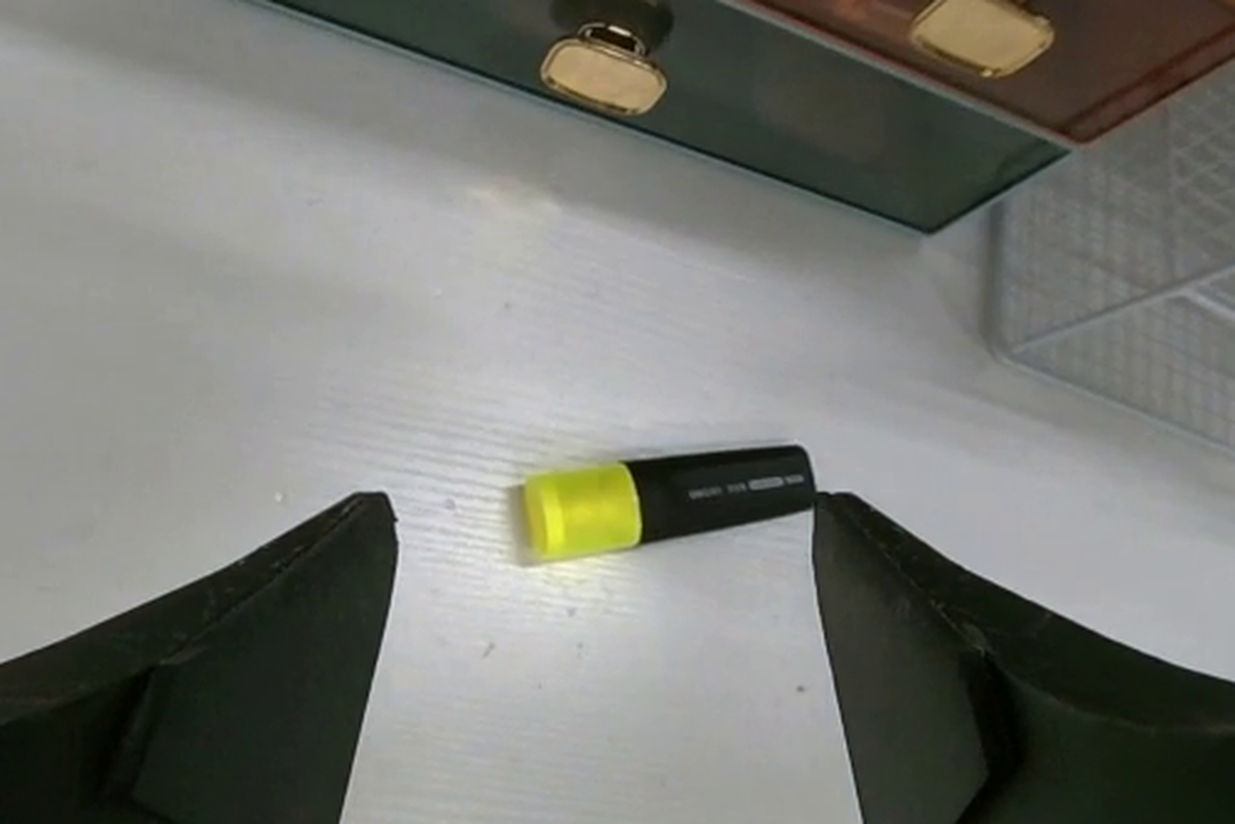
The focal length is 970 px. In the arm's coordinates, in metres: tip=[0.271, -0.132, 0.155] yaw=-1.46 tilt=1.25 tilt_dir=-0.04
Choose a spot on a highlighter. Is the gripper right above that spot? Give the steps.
Highlighter: at (618, 505)
Where the gripper would land: (401, 615)
Gap right in the picture ≈ 0.061 m
Gap up in the picture ≈ 0.034 m
Picture right, in the arm's axes = (cos(yaw), sin(yaw)) = (cos(-1.46), sin(-1.46)) = (0.111, -0.994)
Picture up, in the arm's axes = (-sin(yaw), cos(yaw)) = (0.994, 0.111)
Move = gap right * picture right + gap up * picture up = 0.061 * (0.111, -0.994) + 0.034 * (0.994, 0.111) = (0.041, -0.057) m
Target = tip + move = (0.271, -0.132) + (0.041, -0.057) = (0.312, -0.189) m
Length of the move = sqrt(0.041^2 + (-0.057)^2) = 0.070 m
Lined up (within 0.02 m)? 0.070 >= 0.02, so no
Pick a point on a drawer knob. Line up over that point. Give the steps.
Drawer knob: at (596, 67)
Where the gripper would land: (401, 615)
Gap right in the picture ≈ 0.038 m
Gap up in the picture ≈ 0.165 m
Picture right, in the arm's axes = (cos(yaw), sin(yaw)) = (cos(-1.46), sin(-1.46)) = (0.111, -0.994)
Picture up, in the arm's axes = (-sin(yaw), cos(yaw)) = (0.994, 0.111)
Move = gap right * picture right + gap up * picture up = 0.038 * (0.111, -0.994) + 0.165 * (0.994, 0.111) = (0.168, -0.019) m
Target = tip + move = (0.271, -0.132) + (0.168, -0.019) = (0.439, -0.151) m
Length of the move = sqrt(0.168^2 + (-0.019)^2) = 0.169 m
Lined up to begin with (within 0.02 m)? 0.169 >= 0.02, so no
